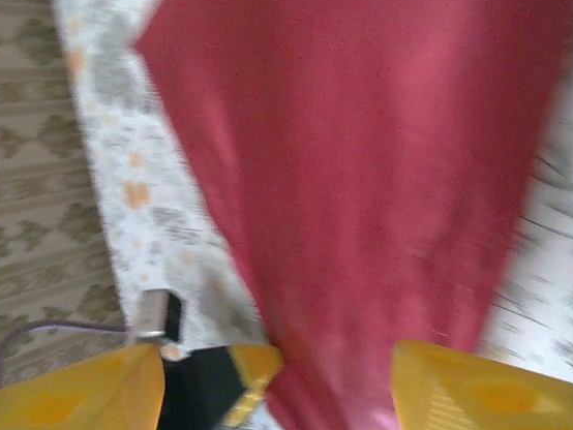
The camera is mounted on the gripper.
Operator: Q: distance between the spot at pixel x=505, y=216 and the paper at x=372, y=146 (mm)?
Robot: I'd say 67mm.
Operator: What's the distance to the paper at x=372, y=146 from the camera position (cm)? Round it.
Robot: Around 20cm.
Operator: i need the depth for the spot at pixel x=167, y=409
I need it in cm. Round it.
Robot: I'd say 29cm.
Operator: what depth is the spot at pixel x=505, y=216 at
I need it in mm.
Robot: 164mm or so.
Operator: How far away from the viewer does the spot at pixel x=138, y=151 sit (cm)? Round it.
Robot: It's about 44cm away.
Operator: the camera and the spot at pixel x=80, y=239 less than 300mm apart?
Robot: no
